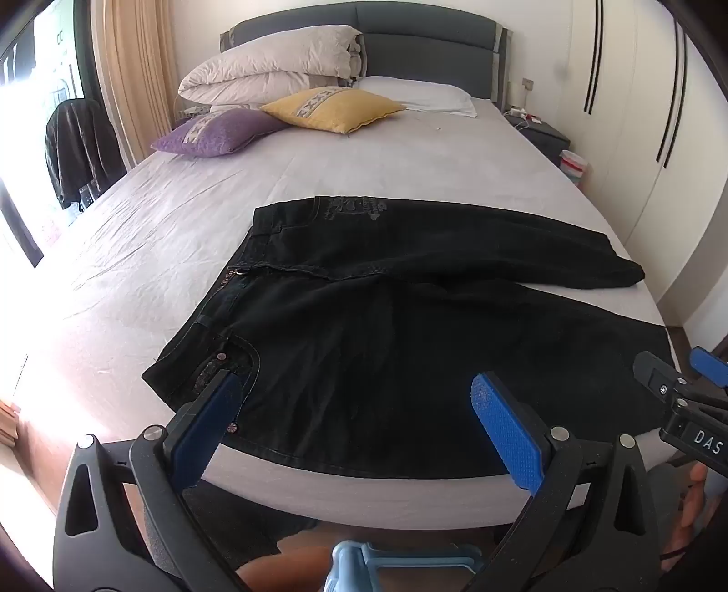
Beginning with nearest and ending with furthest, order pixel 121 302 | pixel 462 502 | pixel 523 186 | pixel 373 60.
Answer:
pixel 462 502, pixel 121 302, pixel 523 186, pixel 373 60

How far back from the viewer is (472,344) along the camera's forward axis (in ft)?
0.94

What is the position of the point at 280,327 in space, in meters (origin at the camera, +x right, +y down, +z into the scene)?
(-0.086, 0.036, 0.298)

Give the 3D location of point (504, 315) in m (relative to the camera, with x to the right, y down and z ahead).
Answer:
(0.180, 0.026, 0.306)

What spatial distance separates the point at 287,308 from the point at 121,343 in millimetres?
271

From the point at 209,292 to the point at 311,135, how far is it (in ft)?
2.20

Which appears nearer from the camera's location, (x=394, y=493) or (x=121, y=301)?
(x=394, y=493)

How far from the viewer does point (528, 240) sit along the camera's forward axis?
37.4 centimetres

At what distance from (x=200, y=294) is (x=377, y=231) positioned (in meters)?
0.27

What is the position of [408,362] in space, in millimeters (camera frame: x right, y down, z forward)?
(53, 71, 280)

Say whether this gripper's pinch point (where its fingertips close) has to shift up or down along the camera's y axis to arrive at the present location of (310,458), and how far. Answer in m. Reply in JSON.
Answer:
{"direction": "down", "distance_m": 0.114}

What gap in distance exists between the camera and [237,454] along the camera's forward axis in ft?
0.72

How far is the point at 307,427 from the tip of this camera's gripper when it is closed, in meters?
0.15

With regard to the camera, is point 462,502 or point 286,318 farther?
point 286,318

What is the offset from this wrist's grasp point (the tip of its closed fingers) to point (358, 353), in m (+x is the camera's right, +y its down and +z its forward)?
(0.001, 0.027, 0.156)

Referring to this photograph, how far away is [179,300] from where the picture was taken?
34.5 centimetres

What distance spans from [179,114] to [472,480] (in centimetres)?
248.1

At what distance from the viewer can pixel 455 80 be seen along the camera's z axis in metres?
1.28

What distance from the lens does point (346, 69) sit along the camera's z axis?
41.00 inches

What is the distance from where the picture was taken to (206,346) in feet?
0.90

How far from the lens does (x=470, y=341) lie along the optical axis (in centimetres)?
29.0

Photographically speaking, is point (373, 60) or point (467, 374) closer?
point (467, 374)

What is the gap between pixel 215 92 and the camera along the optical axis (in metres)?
1.04

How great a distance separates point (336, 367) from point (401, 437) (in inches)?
3.79

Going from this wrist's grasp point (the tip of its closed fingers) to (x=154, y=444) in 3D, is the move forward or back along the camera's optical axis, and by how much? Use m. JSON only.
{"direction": "back", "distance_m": 0.075}

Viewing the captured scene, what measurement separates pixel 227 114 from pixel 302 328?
843mm

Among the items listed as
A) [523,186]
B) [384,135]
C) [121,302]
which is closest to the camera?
[121,302]
